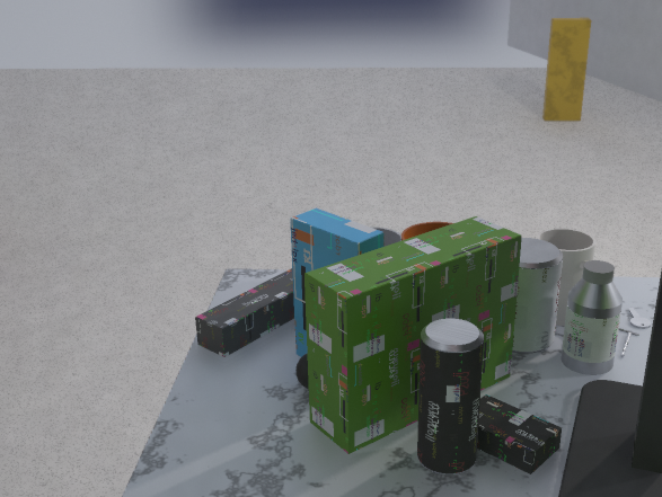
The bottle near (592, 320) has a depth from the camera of 87.3 cm.
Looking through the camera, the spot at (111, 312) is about 252.5 cm away.
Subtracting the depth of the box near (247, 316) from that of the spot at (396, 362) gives -17.3 cm.
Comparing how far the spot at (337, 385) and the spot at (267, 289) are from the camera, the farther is the spot at (267, 289).
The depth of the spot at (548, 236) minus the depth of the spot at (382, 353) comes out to 24.4 cm.
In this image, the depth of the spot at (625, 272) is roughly 270.0 cm.
